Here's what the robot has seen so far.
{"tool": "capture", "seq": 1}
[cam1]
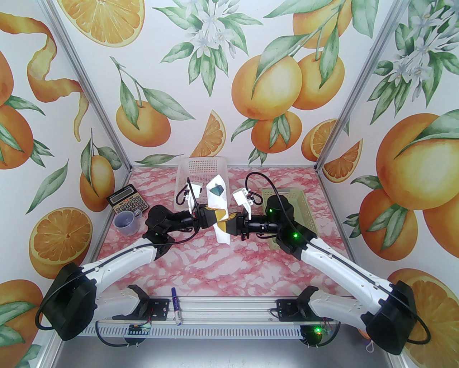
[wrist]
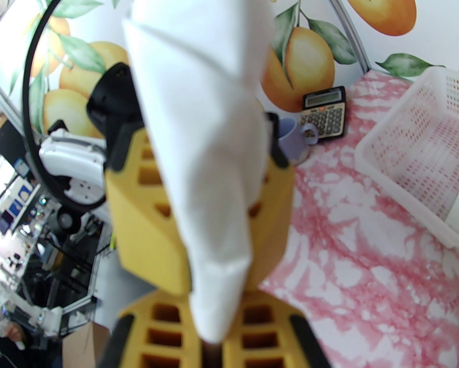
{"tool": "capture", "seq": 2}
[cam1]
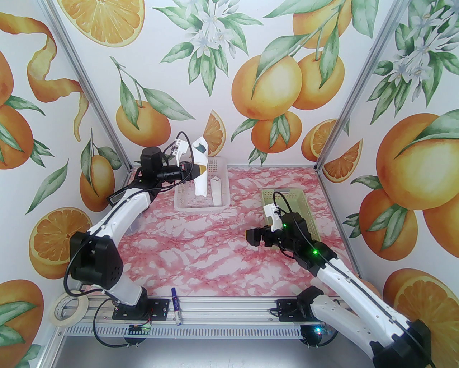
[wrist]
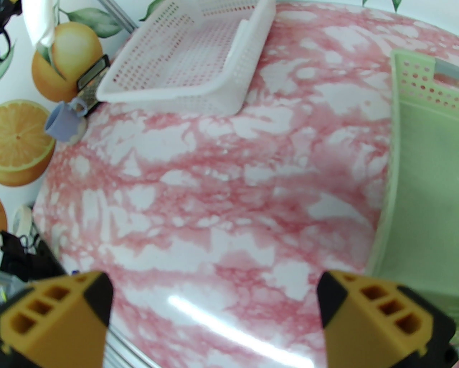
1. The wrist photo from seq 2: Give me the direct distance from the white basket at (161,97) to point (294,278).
25 cm
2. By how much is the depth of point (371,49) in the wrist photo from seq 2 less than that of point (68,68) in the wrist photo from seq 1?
25 cm
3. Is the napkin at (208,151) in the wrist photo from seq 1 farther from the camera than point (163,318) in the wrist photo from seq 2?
nope
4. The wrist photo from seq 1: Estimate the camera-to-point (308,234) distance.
41 cm
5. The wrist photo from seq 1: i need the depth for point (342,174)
45 cm
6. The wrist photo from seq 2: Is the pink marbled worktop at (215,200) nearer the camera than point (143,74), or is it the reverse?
the pink marbled worktop at (215,200)
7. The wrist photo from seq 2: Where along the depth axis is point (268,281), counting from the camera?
23 cm
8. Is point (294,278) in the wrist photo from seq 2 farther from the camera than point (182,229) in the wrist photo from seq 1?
yep
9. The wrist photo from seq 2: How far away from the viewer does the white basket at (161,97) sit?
26 cm
